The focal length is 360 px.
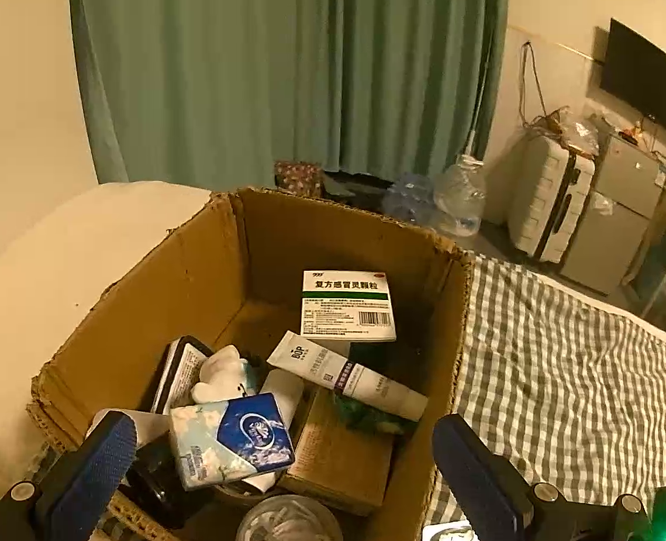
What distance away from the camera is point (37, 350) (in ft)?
1.05

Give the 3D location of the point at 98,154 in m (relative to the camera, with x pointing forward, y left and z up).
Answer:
(0.614, 0.479, 0.263)

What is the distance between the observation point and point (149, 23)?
0.64m

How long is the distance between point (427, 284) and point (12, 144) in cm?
66.2

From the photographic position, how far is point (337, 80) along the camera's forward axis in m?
1.81

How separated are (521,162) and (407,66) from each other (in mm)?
779

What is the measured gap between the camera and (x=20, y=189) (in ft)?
1.46

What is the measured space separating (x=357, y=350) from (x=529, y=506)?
22.6cm

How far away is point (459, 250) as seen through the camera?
288 mm

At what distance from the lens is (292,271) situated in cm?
36.8

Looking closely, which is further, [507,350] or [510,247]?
[510,247]

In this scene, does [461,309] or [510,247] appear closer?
[461,309]

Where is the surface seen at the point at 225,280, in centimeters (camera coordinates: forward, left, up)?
(36.0, 11.0, -0.9)

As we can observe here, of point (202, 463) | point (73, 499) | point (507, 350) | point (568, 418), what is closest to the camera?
point (73, 499)

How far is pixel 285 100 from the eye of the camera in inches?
59.77

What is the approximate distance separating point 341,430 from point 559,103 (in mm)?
1962

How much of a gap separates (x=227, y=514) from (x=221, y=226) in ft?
0.85

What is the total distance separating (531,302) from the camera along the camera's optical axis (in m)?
0.44

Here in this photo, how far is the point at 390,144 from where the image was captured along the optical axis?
1994mm

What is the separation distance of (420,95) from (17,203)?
1883 mm

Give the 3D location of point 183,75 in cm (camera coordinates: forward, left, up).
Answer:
(81.8, 38.2, 54.6)

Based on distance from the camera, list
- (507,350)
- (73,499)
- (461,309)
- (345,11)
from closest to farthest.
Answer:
1. (73,499)
2. (461,309)
3. (507,350)
4. (345,11)

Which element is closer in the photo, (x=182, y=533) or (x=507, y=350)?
(x=182, y=533)
